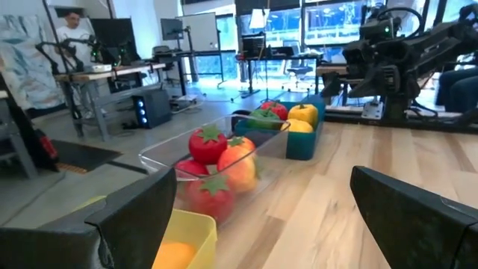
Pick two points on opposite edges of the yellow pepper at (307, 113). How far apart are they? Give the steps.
Real span ≈ 7.0 cm
Edge pixels: (291, 108), (317, 117)
Apparent span = √((317 − 291)² + (117 − 108)²) = 28 px
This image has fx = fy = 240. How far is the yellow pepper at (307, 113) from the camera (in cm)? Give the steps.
Distance = focal length × real span ÷ apparent span = 240 × 7.0 ÷ 28 = 60.0 cm
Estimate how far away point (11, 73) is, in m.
4.033
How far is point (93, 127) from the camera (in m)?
3.688
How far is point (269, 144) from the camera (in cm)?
38.8
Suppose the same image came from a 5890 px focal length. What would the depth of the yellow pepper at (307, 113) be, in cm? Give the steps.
Distance = focal length × real span ÷ apparent span = 5890 × 7.0 ÷ 28 = 1472.5 cm
